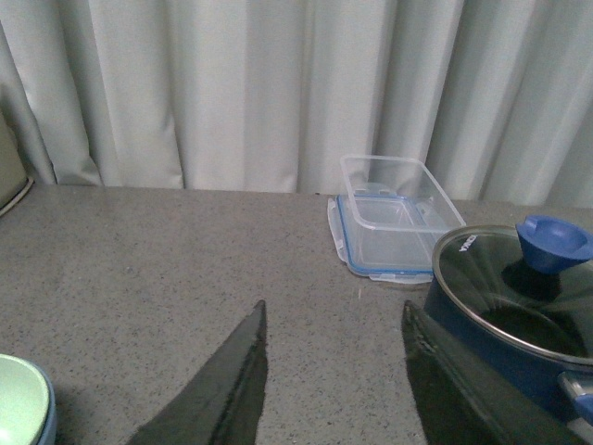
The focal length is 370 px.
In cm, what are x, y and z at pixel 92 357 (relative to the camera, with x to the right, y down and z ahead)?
(-19.5, 12.4, 34.8)

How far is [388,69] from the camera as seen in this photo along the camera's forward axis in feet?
1.900

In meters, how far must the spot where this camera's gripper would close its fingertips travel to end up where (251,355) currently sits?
0.028

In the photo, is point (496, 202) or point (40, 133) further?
point (496, 202)

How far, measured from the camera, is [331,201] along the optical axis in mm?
598

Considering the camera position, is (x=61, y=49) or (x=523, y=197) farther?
(x=523, y=197)

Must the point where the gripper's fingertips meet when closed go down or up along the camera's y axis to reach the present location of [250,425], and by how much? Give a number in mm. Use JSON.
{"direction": "down", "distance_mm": 23}

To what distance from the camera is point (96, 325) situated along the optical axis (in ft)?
1.247

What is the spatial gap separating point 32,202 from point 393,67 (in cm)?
61.7

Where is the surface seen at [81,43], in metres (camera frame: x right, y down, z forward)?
(-0.314, -0.267, 0.530)

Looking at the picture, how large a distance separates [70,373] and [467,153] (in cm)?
63.3

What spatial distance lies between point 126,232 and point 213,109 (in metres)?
0.225

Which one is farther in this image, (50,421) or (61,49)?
(61,49)

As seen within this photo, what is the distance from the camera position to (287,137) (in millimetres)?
601

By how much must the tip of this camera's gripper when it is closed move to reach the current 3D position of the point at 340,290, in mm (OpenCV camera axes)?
(44, 54, 344)

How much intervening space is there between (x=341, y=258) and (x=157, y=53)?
1.274ft

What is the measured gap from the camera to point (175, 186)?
0.650 m

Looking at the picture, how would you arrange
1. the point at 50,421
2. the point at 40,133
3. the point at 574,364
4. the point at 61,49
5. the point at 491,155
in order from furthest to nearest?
the point at 491,155, the point at 40,133, the point at 61,49, the point at 574,364, the point at 50,421

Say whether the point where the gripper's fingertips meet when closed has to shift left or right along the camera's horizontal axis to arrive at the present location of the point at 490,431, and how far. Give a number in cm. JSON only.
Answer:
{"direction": "right", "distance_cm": 2.5}

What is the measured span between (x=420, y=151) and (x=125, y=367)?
52.7 centimetres

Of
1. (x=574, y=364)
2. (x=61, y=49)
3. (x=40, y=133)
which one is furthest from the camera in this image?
(x=40, y=133)

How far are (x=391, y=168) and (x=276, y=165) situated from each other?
0.199 meters

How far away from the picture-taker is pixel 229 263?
477mm

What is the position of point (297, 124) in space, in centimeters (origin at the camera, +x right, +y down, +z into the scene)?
(0.1, -16.5, 59.3)

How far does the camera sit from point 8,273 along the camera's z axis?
0.444 m

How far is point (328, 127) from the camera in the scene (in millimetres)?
599

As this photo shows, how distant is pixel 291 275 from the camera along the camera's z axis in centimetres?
46.3
